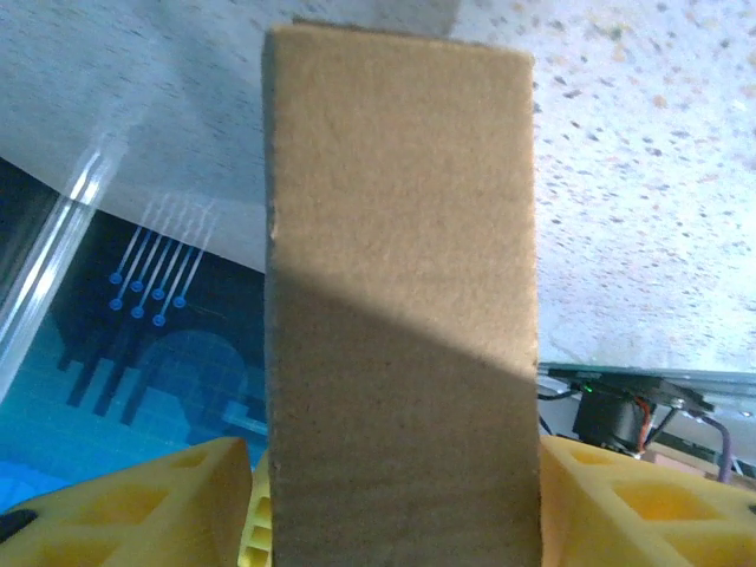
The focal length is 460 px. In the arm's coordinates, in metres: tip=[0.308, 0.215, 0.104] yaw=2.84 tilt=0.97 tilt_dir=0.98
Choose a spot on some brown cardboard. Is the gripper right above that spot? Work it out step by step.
Brown cardboard: pixel (403, 353)
Going straight down, the gripper lands at: (532, 67)
Error right in the image ≈ -0.005 m
Error up in the image ≈ 0.026 m (as if seen from straight overhead; perspective puts the point's pixel below the landing spot)
Image right, in the arm's axes = (cos(yaw), sin(yaw)) = (cos(2.84), sin(2.84)) = (-0.955, 0.297)
Image up, in the arm's axes = (-sin(yaw), cos(yaw)) = (-0.297, -0.955)
Move = error right · image right + error up · image up = -0.005 · (-0.955, 0.297) + 0.026 · (-0.297, -0.955) = (-0.003, -0.026) m
New position = tip + move = (0.308, 0.215) + (-0.003, -0.026) = (0.305, 0.189) m
Distance to move = √((-0.003)² + (-0.026)²) = 0.026 m
Lined up (within 0.02 m)? 0.026 ≥ 0.02, so no
